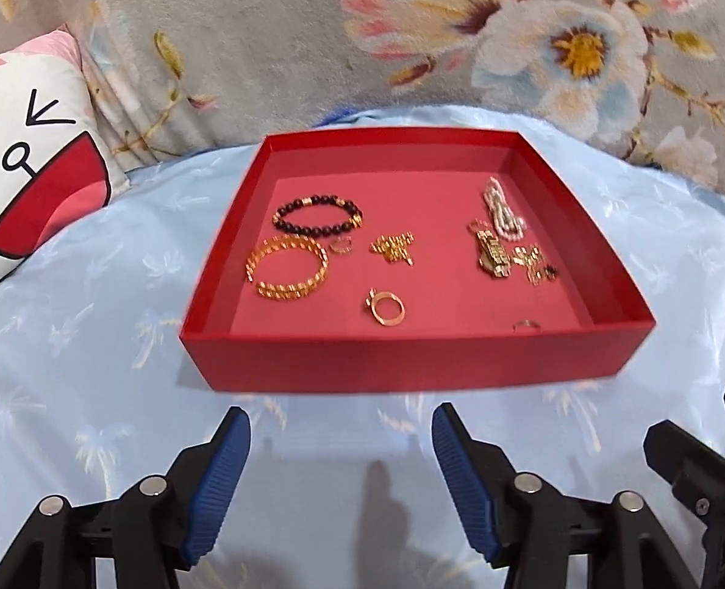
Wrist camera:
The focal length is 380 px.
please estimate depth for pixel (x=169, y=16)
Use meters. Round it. Roughly 0.31 m.
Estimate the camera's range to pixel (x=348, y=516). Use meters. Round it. Roughly 0.14 m.
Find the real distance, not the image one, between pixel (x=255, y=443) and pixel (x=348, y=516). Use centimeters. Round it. Roughly 6 cm.
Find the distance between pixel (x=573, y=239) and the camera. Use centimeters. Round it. Roughly 24 cm.
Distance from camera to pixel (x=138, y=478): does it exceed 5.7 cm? Yes.
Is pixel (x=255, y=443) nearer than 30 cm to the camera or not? Yes.
